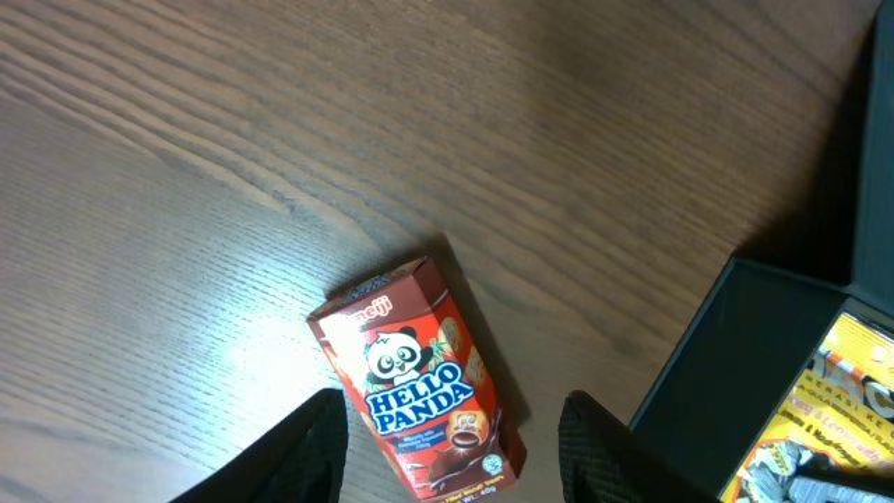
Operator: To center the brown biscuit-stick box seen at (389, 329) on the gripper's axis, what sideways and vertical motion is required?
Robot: Go 1.3 inches left and 2.8 inches down.
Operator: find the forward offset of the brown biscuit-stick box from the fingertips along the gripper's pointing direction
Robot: 5.0 inches in the pointing direction.
